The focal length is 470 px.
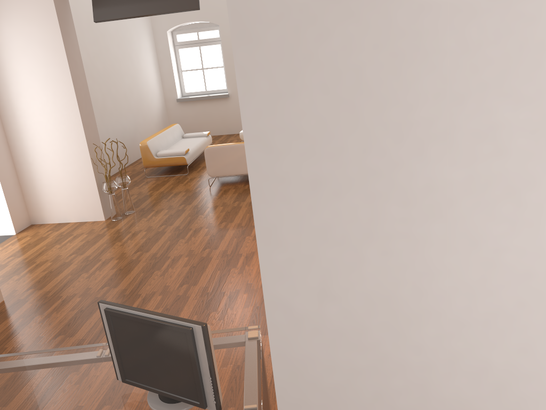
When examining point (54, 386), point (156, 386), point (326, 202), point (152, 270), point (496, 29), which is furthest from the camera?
point (152, 270)

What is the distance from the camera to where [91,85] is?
8499mm

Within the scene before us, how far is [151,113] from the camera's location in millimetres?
11078

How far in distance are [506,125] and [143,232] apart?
551 centimetres

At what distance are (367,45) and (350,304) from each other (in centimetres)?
51

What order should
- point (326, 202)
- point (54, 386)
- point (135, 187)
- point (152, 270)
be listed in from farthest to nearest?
point (135, 187) → point (152, 270) → point (54, 386) → point (326, 202)

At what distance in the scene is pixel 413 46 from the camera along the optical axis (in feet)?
2.66

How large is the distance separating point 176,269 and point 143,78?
718 centimetres

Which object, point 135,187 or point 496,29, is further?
point 135,187

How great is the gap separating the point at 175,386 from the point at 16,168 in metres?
5.72

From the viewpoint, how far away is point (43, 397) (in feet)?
6.57

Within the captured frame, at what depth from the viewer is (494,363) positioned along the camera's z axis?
0.99m

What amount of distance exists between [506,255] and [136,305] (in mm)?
3761

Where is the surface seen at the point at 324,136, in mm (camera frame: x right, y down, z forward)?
(97, -127, 883)

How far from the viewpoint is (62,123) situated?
6130 millimetres

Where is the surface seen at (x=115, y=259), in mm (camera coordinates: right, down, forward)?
(-1729, 602, 5207)

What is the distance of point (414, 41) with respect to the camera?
0.81 metres

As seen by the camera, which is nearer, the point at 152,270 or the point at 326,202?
the point at 326,202

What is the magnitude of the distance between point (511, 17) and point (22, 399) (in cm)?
222

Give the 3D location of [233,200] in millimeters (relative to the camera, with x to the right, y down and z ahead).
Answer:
(-562, -65, 6781)

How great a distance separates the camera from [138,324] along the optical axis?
1779mm

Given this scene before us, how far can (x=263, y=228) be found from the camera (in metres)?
0.96
